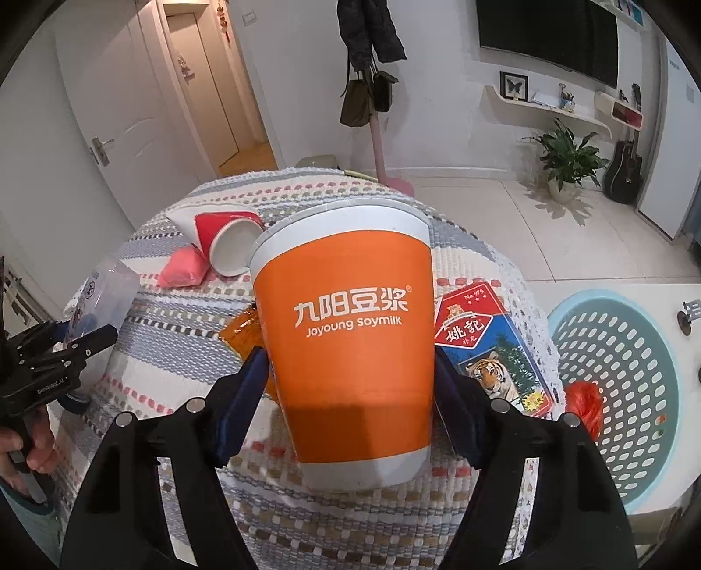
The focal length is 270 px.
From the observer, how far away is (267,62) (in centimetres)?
114.8

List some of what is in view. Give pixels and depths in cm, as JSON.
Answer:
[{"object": "pink soft packet", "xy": [184, 270], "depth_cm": 20.5}]

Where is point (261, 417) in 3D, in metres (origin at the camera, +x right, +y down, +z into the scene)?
(-0.053, 0.079, 0.142)

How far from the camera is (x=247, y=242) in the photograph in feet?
0.68

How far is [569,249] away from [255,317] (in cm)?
154.9

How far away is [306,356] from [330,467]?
0.134 feet

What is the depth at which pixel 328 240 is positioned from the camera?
0.292ft

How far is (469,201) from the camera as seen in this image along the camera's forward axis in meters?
1.43

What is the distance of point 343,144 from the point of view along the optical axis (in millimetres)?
1577

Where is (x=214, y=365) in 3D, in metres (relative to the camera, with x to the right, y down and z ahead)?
(-0.095, 0.057, 0.168)

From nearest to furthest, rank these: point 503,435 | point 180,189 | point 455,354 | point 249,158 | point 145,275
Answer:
1. point 503,435
2. point 455,354
3. point 145,275
4. point 180,189
5. point 249,158

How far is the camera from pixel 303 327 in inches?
3.42

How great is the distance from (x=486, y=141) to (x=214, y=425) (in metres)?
1.87

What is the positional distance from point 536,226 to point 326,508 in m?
1.60

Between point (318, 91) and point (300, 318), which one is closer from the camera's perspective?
point (300, 318)

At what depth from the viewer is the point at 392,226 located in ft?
0.31

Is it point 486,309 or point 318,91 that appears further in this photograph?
point 318,91

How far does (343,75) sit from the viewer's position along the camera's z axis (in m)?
1.21
